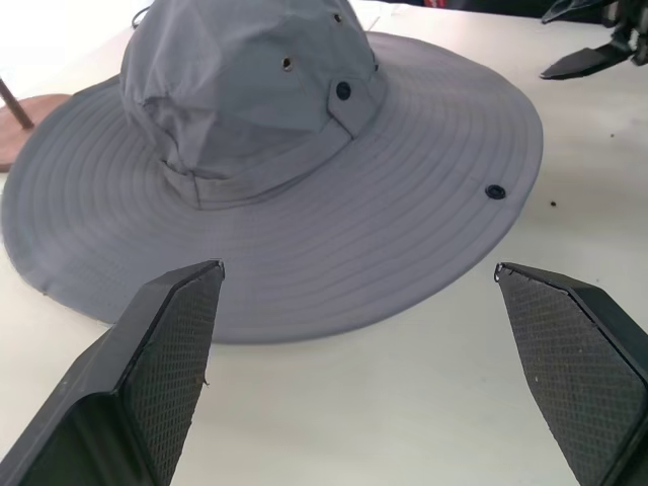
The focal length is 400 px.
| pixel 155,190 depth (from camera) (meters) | 0.232 |
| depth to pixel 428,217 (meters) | 0.193 |
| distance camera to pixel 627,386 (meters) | 0.061 |
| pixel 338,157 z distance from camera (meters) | 0.227 |
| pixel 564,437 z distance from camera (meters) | 0.076 |
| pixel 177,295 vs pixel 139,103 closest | pixel 177,295 |
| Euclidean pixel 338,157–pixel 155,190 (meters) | 0.108 |
